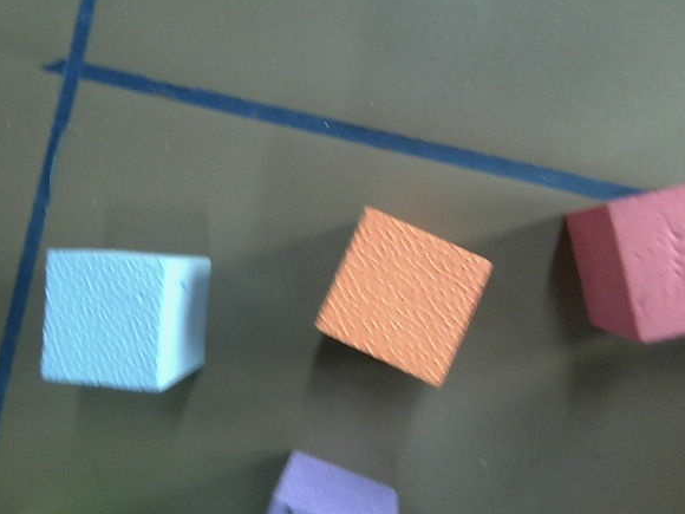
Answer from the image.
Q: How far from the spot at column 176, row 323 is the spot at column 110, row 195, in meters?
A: About 0.098 meters.
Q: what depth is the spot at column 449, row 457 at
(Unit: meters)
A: About 0.299 meters.
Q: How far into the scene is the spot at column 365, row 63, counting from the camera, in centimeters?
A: About 30.4 centimeters.
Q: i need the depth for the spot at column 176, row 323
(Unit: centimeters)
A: About 27.1 centimeters.
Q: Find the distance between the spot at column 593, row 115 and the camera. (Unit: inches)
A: About 11.5 inches.
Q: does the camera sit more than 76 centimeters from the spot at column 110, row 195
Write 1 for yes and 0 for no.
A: 0
